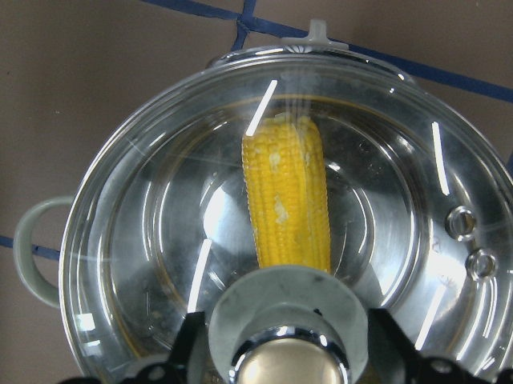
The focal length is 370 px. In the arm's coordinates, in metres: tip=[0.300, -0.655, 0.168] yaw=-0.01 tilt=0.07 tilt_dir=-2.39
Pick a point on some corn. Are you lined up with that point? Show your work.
Corn: pixel (282, 155)
Going straight down, the gripper lands at: (285, 325)
Offset right in the image ≈ 0.000 m
Offset up in the image ≈ 0.068 m
Image right, in the arm's axes = (cos(yaw), sin(yaw)) = (cos(-0.01), sin(-0.01)) = (1.000, -0.010)
Image up, in the arm's axes = (-sin(yaw), cos(yaw)) = (0.010, 1.000)
Move = offset right * image right + offset up * image up = 0.000 * (1.000, -0.010) + 0.068 * (0.010, 1.000) = (0.001, 0.068) m
New position = tip + move = (0.300, -0.655) + (0.001, 0.068) = (0.301, -0.587) m
Distance to move = sqrt(0.001^2 + 0.068^2) = 0.068 m
Lined up (within 0.02 m)? 0.068 >= 0.02, so no
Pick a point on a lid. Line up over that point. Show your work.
Lid: pixel (159, 234)
Going straight down, the gripper lands at: (285, 325)
Offset right in the image ≈ -0.087 m
Offset up in the image ≈ 0.012 m
Image right, in the arm's axes = (cos(yaw), sin(yaw)) = (cos(-0.01), sin(-0.01)) = (1.000, -0.010)
Image up, in the arm's axes = (-sin(yaw), cos(yaw)) = (0.010, 1.000)
Move = offset right * image right + offset up * image up = -0.087 * (1.000, -0.010) + 0.012 * (0.010, 1.000) = (-0.087, 0.013) m
New position = tip + move = (0.300, -0.655) + (-0.087, 0.013) = (0.213, -0.642) m
Distance to move = sqrt((-0.087)^2 + 0.013^2) = 0.088 m
Lined up before the move (within 0.02 m)? 0.088 >= 0.02, so no
